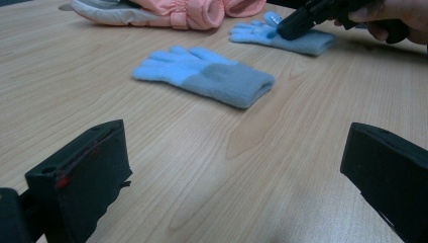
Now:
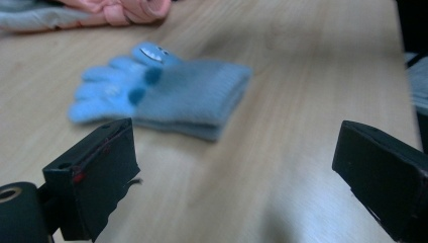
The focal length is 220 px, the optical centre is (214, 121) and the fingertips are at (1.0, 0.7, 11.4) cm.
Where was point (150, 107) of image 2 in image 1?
[194, 83]
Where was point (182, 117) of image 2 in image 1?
[215, 96]
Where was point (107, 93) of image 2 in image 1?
[164, 67]
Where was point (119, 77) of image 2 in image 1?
[176, 59]
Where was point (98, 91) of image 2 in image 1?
[157, 65]
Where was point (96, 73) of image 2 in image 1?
[158, 54]
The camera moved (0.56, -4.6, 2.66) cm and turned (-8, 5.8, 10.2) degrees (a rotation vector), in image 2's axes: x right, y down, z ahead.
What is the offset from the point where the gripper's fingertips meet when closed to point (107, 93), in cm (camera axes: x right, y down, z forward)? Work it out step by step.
Match in image 1: (164, 67)
Lens distortion: small
Without the rotation = (164, 67) rotated by (8, -5.8, -10.2) degrees = (125, 44)
Parallax in y = 44 - 93 = -49 px
Pixels from centre = 44 - 121 = -77 px
Depth = (focal length * move down - pixels from centre * move ahead) / parallax = (220 * (-4.6) - (-77) * 2.66) / (-49) = (-1012 - (-204.82)) / (-49) = -807.18 / (-49) = 16.5 cm
Right of the camera = (x - centre x) * depth / focal length = (107 - 214) * 16.5 / 220 = -8.0 cm
Down from the camera = (y - centre y) * depth / focal length = (93 - 121) * 16.5 / 220 = -2.1 cm
Offset = (right, down, depth) - fingertips = (-8.0, -2.1, 16.5) - (1.0, 0.7, 11.4) = (-9.0, -2.8, 5.1) cm
Between the fingers? no
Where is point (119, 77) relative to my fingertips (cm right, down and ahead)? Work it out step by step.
Match in image 1: (176, 59)
Lens distortion: small
Without the rotation = (176, 59) rotated by (8, -5.8, -10.2) degrees = (136, 33)
Parallax in y = 33 - 77 = -44 px
Pixels from centre = 33 - 121 = -88 px
Depth = (focal length * move down - pixels from centre * move ahead) / parallax = (220 * (-4.6) - (-88) * 2.66) / (-44) = (-1012 - (-234.08)) / (-44) = -777.92 / (-44) = 17.7 cm
Right of the camera = (x - centre x) * depth / focal length = (119 - 214) * 17.7 / 220 = -7.6 cm
Down from the camera = (y - centre y) * depth / focal length = (77 - 121) * 17.7 / 220 = -3.5 cm
Offset = (right, down, depth) - fingertips = (-7.6, -3.5, 17.7) - (1.0, 0.7, 11.4) = (-8.6, -4.2, 6.3) cm
Between the fingers? no
